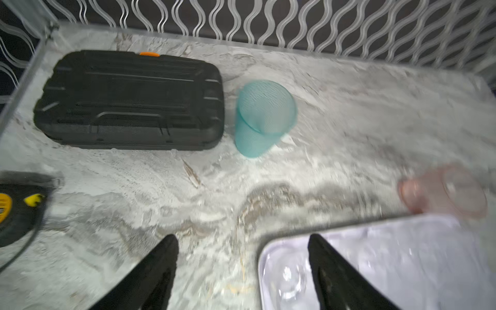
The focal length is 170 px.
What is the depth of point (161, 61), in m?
0.28
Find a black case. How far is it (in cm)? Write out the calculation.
Location: (128, 100)
Edge pixels: (128, 148), (130, 52)
Size in the image = sqrt((130 - 128)^2 + (148 - 52)^2) = 96 px
Physical size ≈ 14.5 cm
Distance = focal length * physical size / size in the image = 170 * 14.5 / 96 = 25.7 cm
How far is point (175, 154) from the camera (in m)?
0.30
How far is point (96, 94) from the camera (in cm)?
24.2
